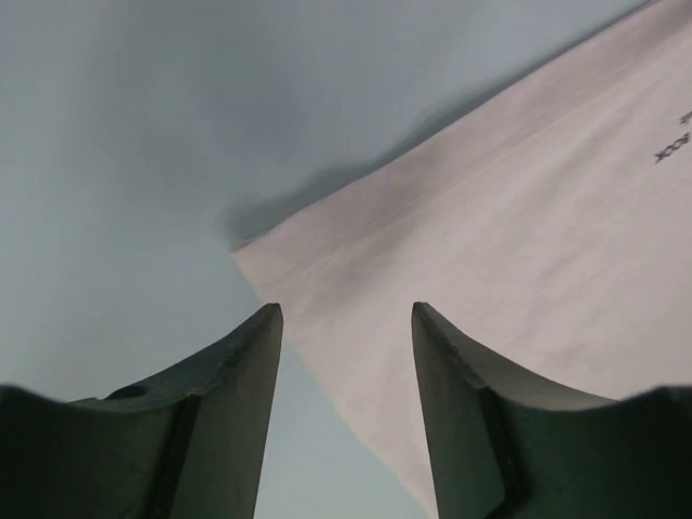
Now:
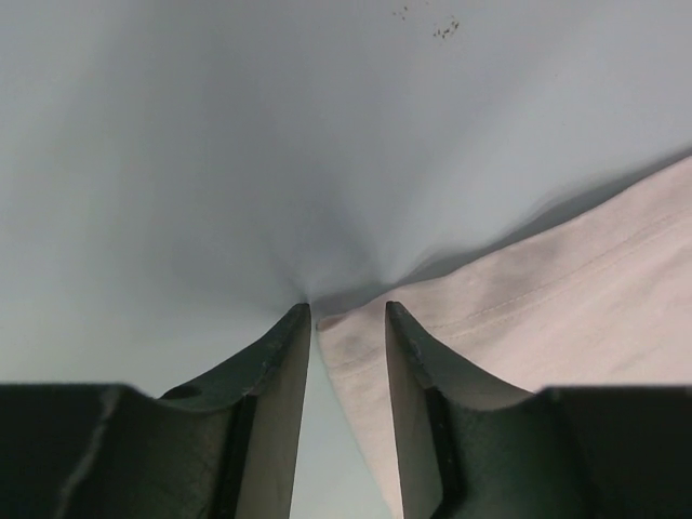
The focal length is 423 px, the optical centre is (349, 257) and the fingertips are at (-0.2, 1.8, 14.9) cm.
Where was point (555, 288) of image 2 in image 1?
[441, 191]
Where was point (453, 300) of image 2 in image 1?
[351, 212]
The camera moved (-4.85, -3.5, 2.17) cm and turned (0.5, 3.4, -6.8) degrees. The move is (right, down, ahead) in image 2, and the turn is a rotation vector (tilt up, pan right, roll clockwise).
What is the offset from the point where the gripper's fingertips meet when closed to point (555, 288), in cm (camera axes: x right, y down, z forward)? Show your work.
In image 1: (441, 191)
Lens distortion: small
Corrected for the turn = (441, 191) rotated by (-0.5, -3.4, 6.8) degrees = (422, 205)
Disparity in x = 422 - 555 = -133 px
Pixels from centre = 422 - 349 = 73 px
Depth = (focal length * move right - pixels from centre * move ahead) / disparity = (423 * (-4.85) - 73 * 2.17) / (-133) = (-2051.55 - 158.41) / (-133) = -2209.96 / (-133) = 16.6 cm
Right of the camera = (x - centre x) * depth / focal length = (555 - 349) * 16.6 / 423 = 8.1 cm
Down from the camera = (y - centre y) * depth / focal length = (288 - 257) * 16.6 / 423 = 1.2 cm
From the fingertips = (right, down, depth) - fingertips = (8.1, 1.2, 16.6) - (-0.2, 1.8, 14.9) = (8.3, -0.6, 1.7) cm
Would closing now pinch that exact spot? no
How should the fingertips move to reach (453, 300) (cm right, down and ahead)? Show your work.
In image 1: (351, 212)
Lens distortion: small
Corrected for the turn = (351, 212) rotated by (-0.5, -3.4, 6.8) degrees = (331, 215)
Disparity in x = 331 - 453 = -122 px
Pixels from centre = 331 - 349 = -18 px
Depth = (focal length * move right - pixels from centre * move ahead) / disparity = (423 * (-4.85) - (-18) * 2.17) / (-122) = (-2051.55 - (-39.06)) / (-122) = -2012.49 / (-122) = 16.5 cm
Right of the camera = (x - centre x) * depth / focal length = (453 - 349) * 16.5 / 423 = 4.1 cm
Down from the camera = (y - centre y) * depth / focal length = (300 - 257) * 16.5 / 423 = 1.7 cm
From the fingertips = (right, down, depth) - fingertips = (4.1, 1.7, 16.5) - (-0.2, 1.8, 14.9) = (4.3, -0.1, 1.6) cm
Would closing now pinch that exact spot? maybe
